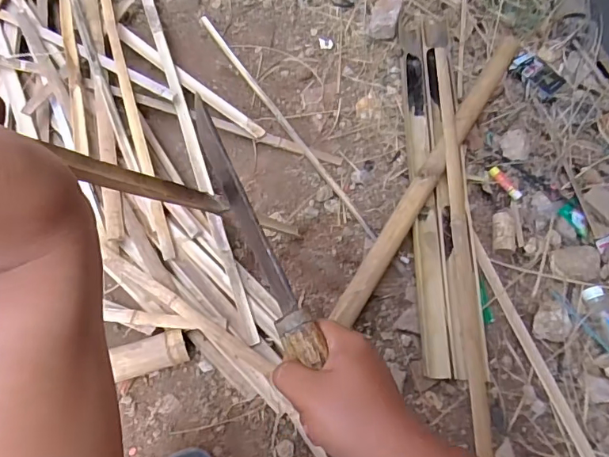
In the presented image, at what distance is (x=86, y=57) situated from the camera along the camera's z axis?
89.8 centimetres

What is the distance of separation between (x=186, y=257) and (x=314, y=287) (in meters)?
0.21

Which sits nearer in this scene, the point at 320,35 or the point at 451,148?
the point at 451,148

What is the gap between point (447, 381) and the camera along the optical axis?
2.361 ft

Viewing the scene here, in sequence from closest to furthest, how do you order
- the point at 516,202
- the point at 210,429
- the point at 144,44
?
the point at 210,429 < the point at 516,202 < the point at 144,44

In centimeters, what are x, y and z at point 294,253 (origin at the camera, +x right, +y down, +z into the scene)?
(-1.7, 4.3, 82.0)

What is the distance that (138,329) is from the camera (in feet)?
2.31

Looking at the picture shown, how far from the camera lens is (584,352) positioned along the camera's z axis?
758mm

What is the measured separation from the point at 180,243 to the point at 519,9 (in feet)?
3.07

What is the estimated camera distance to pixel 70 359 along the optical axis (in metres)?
0.19

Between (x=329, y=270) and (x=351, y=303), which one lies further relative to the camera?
(x=329, y=270)

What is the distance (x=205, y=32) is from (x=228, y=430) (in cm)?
82.5

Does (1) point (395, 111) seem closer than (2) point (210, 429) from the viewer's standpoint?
No

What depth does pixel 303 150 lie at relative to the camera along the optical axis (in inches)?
35.60

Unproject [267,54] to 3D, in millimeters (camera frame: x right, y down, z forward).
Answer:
(-83, -391, 1054)

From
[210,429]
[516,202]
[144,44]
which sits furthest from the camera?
[144,44]

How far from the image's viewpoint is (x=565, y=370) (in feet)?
2.42

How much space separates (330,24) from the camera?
1.09 metres

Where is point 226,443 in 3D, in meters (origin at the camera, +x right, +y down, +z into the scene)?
(-0.109, 0.300, 0.675)

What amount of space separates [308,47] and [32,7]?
586mm

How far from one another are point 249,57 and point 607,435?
3.137 ft

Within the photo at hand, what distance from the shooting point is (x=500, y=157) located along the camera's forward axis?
0.91 meters

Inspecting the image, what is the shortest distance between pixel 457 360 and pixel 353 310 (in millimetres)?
181
